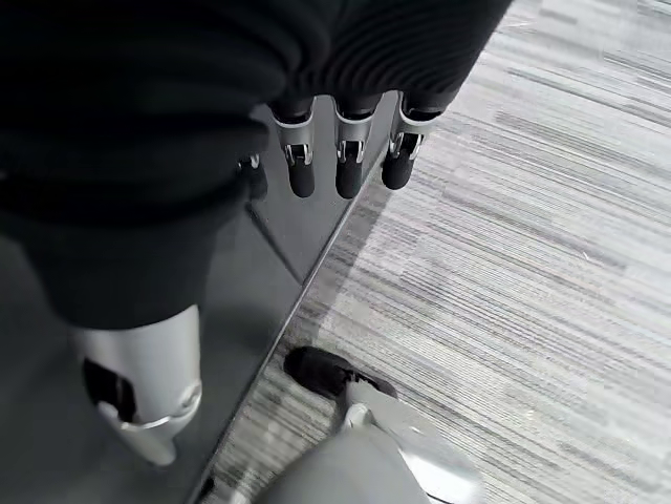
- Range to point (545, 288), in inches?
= 22.6
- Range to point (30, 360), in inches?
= 4.3
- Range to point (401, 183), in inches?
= 6.6
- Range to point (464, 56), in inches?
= 2.9
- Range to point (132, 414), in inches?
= 3.1
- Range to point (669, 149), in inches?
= 25.1
